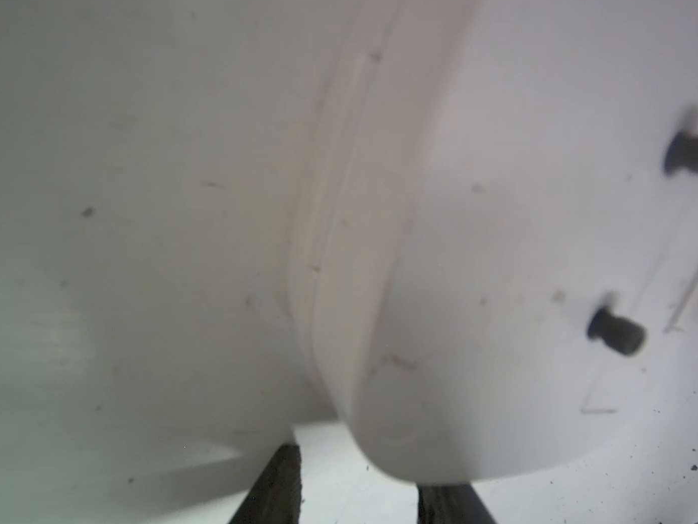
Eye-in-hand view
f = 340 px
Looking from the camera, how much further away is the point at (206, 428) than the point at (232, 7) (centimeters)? 2.8
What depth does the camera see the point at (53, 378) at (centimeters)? 6.8
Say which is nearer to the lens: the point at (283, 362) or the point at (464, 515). point at (464, 515)
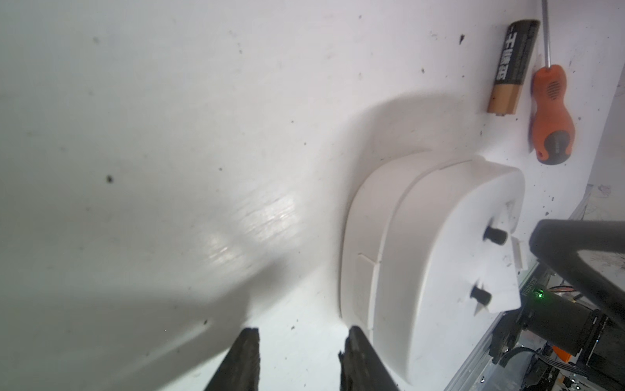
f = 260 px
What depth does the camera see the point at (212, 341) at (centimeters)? 9.1
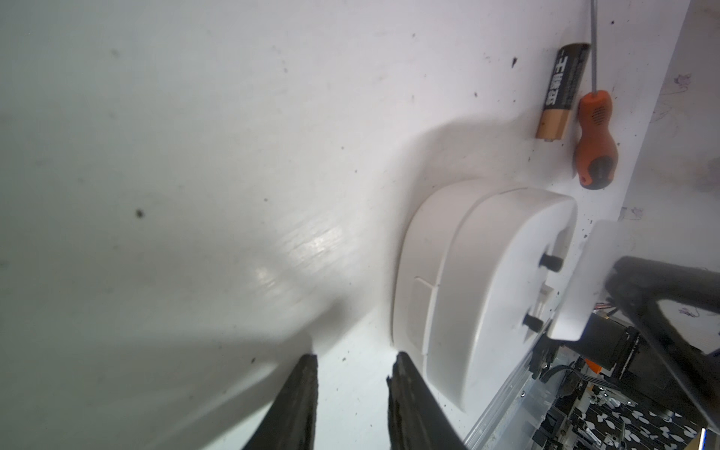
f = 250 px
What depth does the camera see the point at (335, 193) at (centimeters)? 7.8
